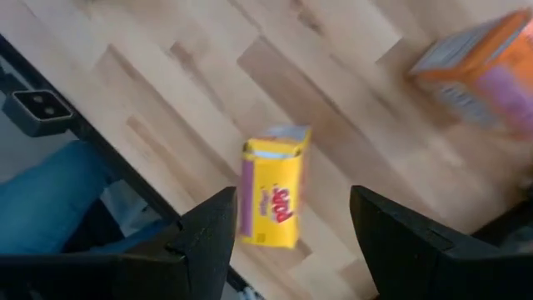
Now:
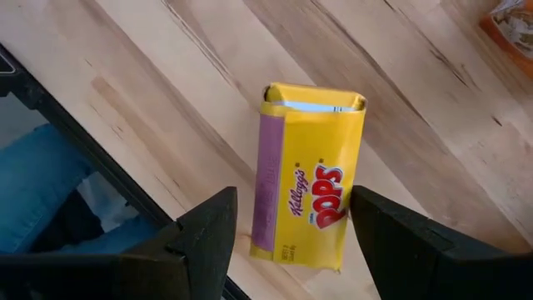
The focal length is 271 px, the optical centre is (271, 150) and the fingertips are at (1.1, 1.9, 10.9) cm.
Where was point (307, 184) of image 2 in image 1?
[268, 198]
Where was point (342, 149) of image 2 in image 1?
[288, 178]
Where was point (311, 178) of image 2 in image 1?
[270, 194]
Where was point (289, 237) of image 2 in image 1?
[260, 229]
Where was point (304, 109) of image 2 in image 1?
[265, 156]
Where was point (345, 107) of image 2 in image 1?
[288, 154]
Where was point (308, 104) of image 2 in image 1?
[268, 153]
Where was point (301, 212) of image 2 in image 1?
[266, 213]
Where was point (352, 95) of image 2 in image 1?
[293, 147]
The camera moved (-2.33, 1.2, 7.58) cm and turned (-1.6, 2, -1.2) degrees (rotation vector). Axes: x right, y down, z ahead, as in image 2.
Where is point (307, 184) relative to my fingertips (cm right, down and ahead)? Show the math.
In image 1: (268, 198)
Lens distortion: small
Without the rotation = (268, 198) rotated by (1.6, -2, 1.2) degrees = (258, 190)
Shift in x = 258 - 307 = -49 px
Pixels from centre = 258 - 271 = -13 px
Depth = (focal length · move right - pixels from centre · move ahead) / shift = (271 · (-2.33) - (-13) · 7.58) / (-49) = (-631.43 - (-98.54)) / (-49) = -532.89 / (-49) = 10.9 cm
Right of the camera = (x - centre x) · depth / focal length = (307 - 271) · 10.9 / 271 = 1.4 cm
Down from the camera = (y - centre y) · depth / focal length = (184 - 150) · 10.9 / 271 = 1.4 cm
From the fingertips = (right, down, depth) - fingertips = (1.4, 1.4, 10.9) - (1.1, 1.9, 10.9) = (0.3, -0.5, 0.0) cm
Between the fingers? yes
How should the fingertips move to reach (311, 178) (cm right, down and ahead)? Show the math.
In image 1: (270, 194)
Lens distortion: small
Without the rotation = (270, 194) rotated by (1.6, -2, 1.2) degrees = (260, 186)
Shift in x = 260 - 311 = -51 px
Pixels from centre = 260 - 271 = -11 px
Depth = (focal length · move right - pixels from centre · move ahead) / shift = (271 · (-2.33) - (-11) · 7.58) / (-51) = (-631.43 - (-83.38)) / (-51) = -548.05 / (-51) = 10.7 cm
Right of the camera = (x - centre x) · depth / focal length = (311 - 271) · 10.7 / 271 = 1.6 cm
Down from the camera = (y - centre y) · depth / focal length = (178 - 150) · 10.7 / 271 = 1.1 cm
From the fingertips = (right, down, depth) - fingertips = (1.6, 1.1, 10.7) - (1.1, 1.9, 10.9) = (0.5, -0.8, -0.2) cm
Between the fingers? yes
